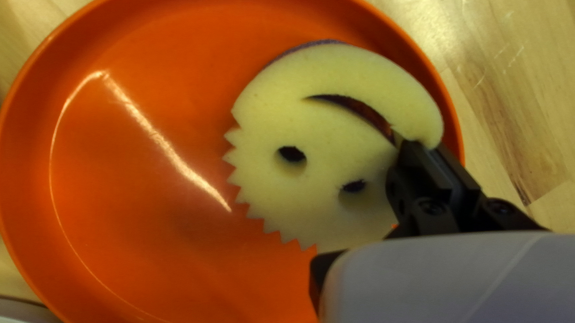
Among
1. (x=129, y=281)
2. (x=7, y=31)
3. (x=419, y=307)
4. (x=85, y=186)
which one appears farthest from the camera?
(x=129, y=281)

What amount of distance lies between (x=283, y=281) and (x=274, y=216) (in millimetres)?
79

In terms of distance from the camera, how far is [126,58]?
17.3 cm

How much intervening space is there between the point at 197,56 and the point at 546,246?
162 millimetres

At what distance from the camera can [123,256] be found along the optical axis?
0.211 m

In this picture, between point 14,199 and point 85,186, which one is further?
point 85,186

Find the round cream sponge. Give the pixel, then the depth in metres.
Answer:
(335, 139), 0.151 metres

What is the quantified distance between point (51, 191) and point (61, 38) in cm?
8.6

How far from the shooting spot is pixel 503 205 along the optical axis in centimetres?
11.3

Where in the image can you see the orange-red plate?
(149,255)

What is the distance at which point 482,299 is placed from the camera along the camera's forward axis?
2.55 inches

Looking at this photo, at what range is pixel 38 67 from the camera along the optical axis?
0.507ft

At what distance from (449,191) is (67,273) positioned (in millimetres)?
210

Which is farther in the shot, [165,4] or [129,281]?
[129,281]

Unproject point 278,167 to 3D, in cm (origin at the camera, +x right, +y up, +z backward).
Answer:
(-0.4, -0.3, -16.3)

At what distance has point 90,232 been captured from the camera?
202 millimetres

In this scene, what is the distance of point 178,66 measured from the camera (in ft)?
0.583

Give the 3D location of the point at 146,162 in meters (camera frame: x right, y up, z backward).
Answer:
(-0.080, 0.000, -0.193)

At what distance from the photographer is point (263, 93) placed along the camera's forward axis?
5.71 inches
